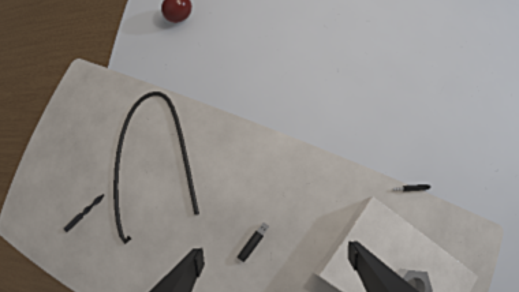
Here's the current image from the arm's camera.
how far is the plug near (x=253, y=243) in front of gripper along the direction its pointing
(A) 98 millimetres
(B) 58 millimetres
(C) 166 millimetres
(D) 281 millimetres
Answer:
C
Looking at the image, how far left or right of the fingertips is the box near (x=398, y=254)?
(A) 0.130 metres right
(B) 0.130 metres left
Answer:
A
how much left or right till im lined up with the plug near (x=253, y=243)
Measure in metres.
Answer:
0.020 metres left
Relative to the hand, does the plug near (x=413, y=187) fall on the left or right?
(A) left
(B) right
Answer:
B
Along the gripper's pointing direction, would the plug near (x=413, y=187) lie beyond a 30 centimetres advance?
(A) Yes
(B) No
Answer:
B
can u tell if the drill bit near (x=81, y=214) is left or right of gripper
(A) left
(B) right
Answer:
A
